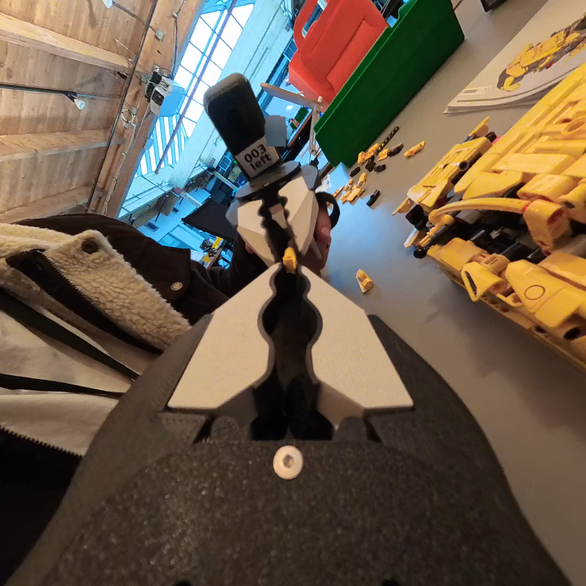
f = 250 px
Relative to the camera, the surface at (146, 130) sits at a depth of 427 cm.
The depth of the surface at (324, 410) is 7 cm.
The depth of the surface at (56, 89) is 309 cm.
Between the surface at (61, 116) and the surface at (478, 54), the lens is nearest to the surface at (478, 54).
The surface at (420, 450) appears at a camera distance of 5 cm.
The surface at (568, 508) appears at a camera distance of 9 cm.
